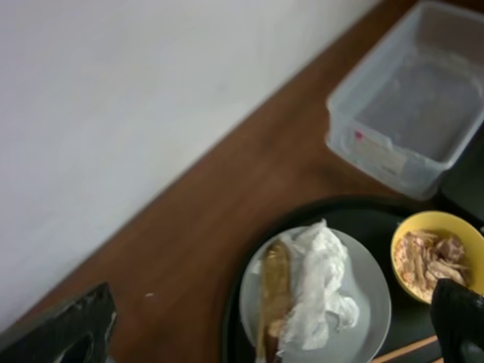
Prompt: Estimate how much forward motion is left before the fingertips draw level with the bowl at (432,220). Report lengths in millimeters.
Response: roughly 297 millimeters

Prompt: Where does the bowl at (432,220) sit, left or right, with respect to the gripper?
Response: right

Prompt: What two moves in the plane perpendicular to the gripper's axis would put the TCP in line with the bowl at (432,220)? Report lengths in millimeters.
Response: 208 millimeters right; 164 millimeters down

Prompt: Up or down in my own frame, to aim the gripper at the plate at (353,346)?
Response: down

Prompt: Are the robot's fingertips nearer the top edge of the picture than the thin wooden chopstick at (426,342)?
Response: yes

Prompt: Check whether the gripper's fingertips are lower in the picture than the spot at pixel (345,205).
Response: yes

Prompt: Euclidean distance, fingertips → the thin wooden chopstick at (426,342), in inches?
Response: roughly 15.1 inches

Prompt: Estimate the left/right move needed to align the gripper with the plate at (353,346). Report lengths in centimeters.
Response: 9.4 centimeters right

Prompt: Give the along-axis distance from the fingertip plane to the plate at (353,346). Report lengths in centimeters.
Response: roughly 19.5 centimeters

